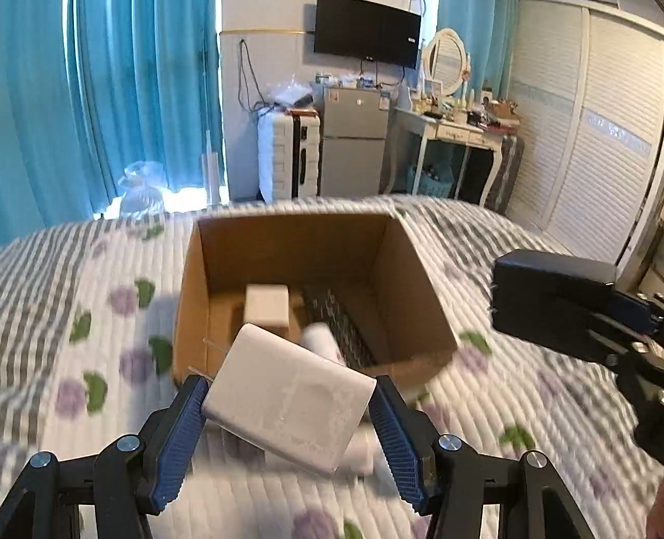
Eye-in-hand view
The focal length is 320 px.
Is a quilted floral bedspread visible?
yes
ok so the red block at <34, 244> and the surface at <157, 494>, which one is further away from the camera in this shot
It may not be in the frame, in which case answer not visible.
not visible
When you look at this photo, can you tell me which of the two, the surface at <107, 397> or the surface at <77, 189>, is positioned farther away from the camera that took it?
The surface at <77, 189> is the farther one.
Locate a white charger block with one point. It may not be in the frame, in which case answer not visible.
<287, 406>
